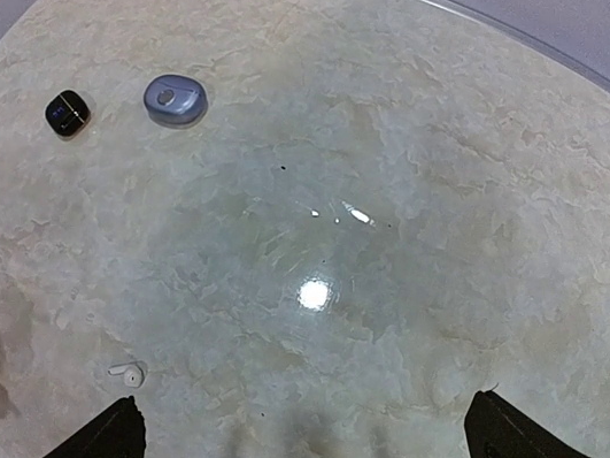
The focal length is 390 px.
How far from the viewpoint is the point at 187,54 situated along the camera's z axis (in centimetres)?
38.7

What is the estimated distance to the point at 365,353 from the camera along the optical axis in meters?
0.29

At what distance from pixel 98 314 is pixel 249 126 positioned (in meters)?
0.22

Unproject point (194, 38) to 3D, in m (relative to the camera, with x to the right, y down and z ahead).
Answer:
(-0.124, -0.214, 0.395)

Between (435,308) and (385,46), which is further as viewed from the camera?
(385,46)

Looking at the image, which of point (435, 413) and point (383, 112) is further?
point (383, 112)

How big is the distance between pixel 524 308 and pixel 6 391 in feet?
1.57

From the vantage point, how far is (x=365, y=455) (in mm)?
264

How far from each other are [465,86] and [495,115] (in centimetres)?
4.4

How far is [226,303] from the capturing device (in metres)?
0.30

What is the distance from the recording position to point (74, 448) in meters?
0.07

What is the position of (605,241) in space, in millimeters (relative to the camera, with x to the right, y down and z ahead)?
(302, 14, 313)

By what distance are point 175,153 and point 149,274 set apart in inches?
4.50

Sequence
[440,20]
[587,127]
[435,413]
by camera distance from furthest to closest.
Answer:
[440,20]
[587,127]
[435,413]

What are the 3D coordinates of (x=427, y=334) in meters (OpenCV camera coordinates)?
(0.097, 0.083, 0.293)

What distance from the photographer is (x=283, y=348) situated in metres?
0.29

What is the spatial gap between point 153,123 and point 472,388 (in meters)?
0.38

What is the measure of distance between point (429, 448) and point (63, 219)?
0.38m

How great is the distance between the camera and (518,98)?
365mm

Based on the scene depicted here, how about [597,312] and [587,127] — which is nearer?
[597,312]

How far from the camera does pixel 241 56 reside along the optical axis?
38.3 centimetres

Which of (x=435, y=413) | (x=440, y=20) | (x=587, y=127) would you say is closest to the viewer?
(x=435, y=413)

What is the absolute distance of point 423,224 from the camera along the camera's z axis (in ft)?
1.05
